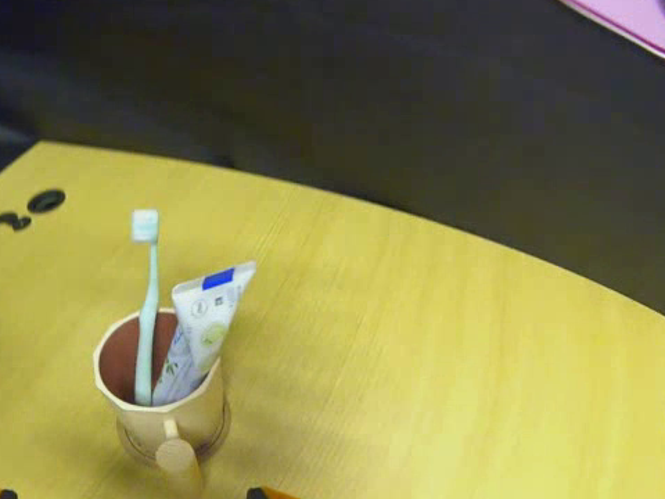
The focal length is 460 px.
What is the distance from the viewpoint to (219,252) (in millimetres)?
455

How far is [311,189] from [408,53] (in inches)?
9.84

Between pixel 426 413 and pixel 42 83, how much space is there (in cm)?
57.3

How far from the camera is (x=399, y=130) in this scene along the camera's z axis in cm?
41.3

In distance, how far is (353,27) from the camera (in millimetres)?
321

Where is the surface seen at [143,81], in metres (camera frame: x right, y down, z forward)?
(-0.180, -0.209, 0.418)

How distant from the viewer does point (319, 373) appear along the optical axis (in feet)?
1.194

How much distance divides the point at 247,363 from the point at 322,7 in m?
0.336

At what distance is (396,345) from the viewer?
15.53 inches

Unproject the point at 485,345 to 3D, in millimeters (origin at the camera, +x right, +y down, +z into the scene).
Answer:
(155, 93, 407)

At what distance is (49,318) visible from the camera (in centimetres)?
37.3

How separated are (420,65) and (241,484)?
15.36 inches

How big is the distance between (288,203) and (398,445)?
32.0 cm

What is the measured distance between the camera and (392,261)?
1.536 ft

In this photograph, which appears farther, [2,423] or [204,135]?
[204,135]

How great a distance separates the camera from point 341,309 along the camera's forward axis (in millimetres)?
415

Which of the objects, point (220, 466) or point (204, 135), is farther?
point (204, 135)

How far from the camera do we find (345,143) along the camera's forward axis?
17.73 inches

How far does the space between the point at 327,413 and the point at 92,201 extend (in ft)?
1.348

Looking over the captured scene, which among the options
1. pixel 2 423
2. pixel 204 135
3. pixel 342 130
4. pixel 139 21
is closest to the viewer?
pixel 2 423

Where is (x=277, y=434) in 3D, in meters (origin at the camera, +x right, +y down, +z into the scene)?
(-0.033, 0.160, 0.320)

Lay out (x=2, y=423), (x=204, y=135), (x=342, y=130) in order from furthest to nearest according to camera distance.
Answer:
1. (x=204, y=135)
2. (x=342, y=130)
3. (x=2, y=423)

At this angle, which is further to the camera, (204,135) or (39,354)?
(204,135)
